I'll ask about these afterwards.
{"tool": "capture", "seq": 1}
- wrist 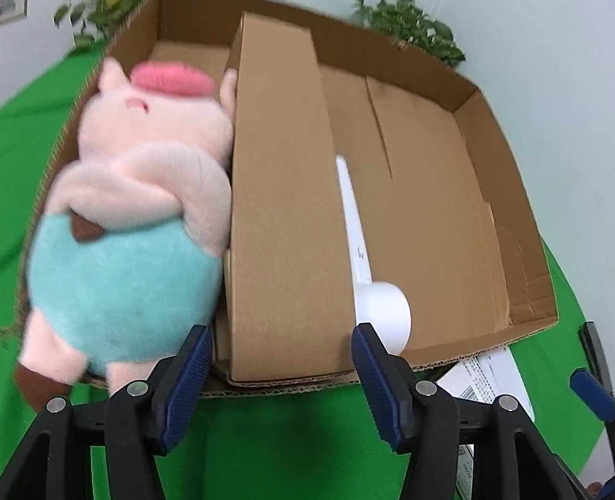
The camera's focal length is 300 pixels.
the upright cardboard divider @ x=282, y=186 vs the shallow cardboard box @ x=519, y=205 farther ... the shallow cardboard box
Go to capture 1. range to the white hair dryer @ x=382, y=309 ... 7.3 in
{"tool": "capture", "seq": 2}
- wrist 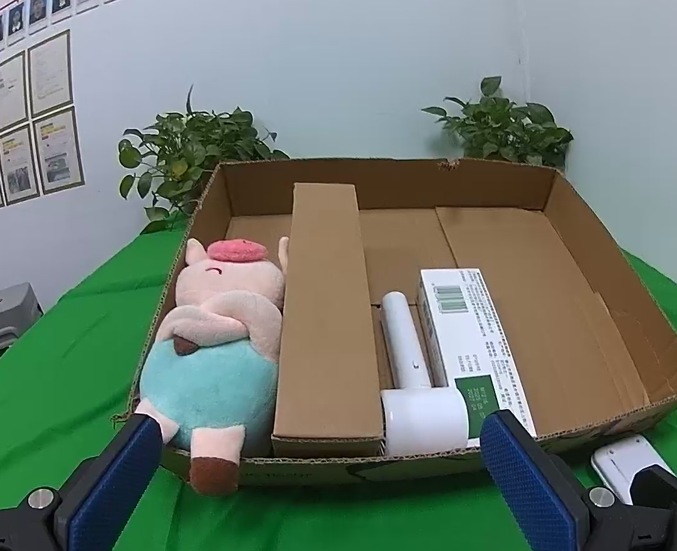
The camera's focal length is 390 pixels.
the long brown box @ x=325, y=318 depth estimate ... 10.6 in
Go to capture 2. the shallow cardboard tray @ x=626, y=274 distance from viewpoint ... 13.4 in
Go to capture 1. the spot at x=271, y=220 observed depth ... 5.6 in
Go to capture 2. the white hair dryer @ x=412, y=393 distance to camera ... 10.1 in
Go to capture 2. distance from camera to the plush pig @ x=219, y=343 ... 9.6 in
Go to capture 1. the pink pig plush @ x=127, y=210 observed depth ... 4.1 in
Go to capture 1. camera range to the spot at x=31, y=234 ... 3.8 in
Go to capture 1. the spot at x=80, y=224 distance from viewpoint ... 3.9 in
